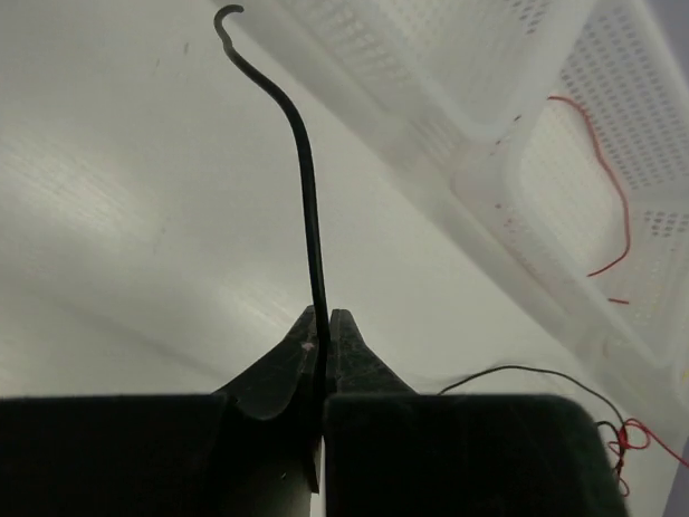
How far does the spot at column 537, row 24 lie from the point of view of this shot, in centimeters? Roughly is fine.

Roughly 35 cm.

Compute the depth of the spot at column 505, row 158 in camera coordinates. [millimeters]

About 324 mm.

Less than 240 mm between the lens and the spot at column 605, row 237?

No

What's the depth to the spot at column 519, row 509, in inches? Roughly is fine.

The depth is 1 in.

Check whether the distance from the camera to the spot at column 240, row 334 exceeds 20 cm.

Yes

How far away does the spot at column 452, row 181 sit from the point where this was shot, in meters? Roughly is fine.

Roughly 0.43 m.

